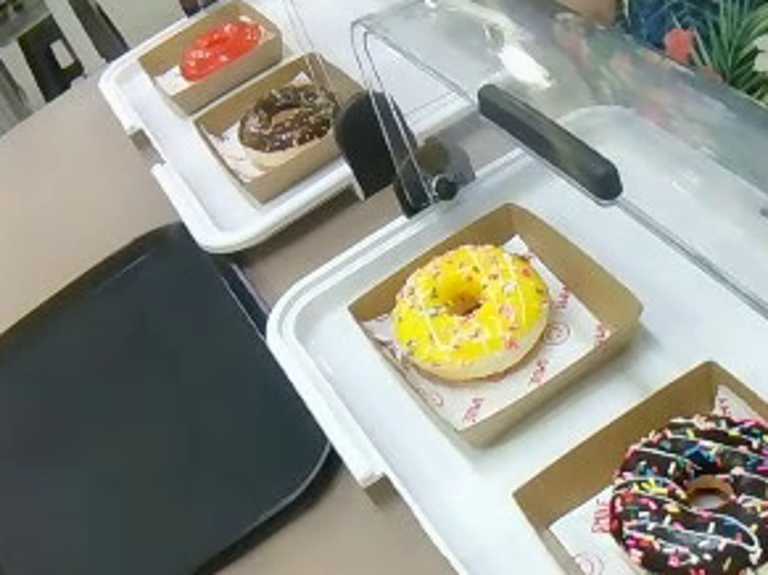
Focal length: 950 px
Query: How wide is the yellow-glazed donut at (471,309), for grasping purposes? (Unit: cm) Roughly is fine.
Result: 9 cm
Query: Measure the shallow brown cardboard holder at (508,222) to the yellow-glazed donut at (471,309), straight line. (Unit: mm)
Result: 76 mm
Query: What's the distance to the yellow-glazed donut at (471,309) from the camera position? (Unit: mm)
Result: 574 mm
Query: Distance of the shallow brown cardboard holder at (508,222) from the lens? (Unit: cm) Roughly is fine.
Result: 61 cm
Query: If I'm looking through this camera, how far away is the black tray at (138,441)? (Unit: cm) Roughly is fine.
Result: 62 cm
